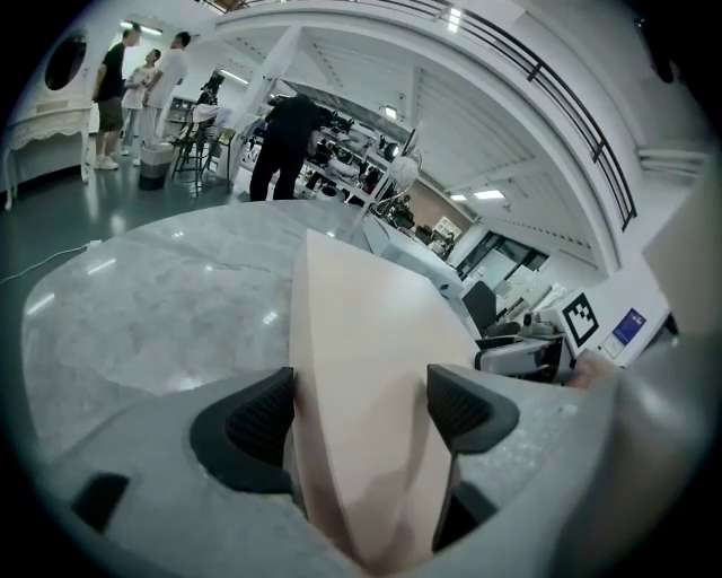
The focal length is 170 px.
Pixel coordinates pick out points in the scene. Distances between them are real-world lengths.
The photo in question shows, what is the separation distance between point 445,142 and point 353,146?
277.4cm

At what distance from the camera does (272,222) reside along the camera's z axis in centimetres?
27.1

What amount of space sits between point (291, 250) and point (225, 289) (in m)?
0.125

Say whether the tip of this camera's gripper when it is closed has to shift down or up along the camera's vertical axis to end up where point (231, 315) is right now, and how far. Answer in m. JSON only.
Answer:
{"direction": "up", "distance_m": 0.026}

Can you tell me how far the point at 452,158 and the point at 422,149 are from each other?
108.1 cm

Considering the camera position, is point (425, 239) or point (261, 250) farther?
point (425, 239)

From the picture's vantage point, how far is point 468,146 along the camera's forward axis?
2.287 metres

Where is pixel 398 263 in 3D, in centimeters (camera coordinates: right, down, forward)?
(9.4, -4.7, 40.3)

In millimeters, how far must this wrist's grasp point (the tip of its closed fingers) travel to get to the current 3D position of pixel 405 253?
320

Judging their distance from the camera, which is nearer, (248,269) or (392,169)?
(248,269)

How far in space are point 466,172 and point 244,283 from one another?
4.924 meters

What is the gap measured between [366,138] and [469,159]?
2.752 m

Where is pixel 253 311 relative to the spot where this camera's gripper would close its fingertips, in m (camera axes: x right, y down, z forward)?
(-0.104, -0.028, 0.028)

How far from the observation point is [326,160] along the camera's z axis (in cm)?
169.3

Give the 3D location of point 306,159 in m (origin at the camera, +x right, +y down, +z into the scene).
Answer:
(-0.605, -1.399, 1.637)

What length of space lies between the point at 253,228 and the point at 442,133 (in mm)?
4026

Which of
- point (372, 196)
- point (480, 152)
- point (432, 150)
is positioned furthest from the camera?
point (432, 150)

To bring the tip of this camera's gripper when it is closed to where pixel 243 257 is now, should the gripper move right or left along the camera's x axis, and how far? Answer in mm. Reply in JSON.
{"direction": "left", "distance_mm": 144}

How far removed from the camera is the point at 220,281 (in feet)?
0.447

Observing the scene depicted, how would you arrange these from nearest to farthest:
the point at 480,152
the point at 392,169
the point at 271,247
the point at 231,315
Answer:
the point at 231,315 → the point at 271,247 → the point at 392,169 → the point at 480,152

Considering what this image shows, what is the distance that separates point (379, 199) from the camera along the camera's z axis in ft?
7.156

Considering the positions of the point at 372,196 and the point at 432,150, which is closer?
the point at 372,196

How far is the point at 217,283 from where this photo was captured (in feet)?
0.433

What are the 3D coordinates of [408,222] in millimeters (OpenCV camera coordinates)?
(1111, -1358, 3646)

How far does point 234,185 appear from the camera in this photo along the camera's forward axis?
1888 mm

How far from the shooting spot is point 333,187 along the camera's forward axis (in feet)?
6.214

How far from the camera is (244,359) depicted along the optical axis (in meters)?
0.105
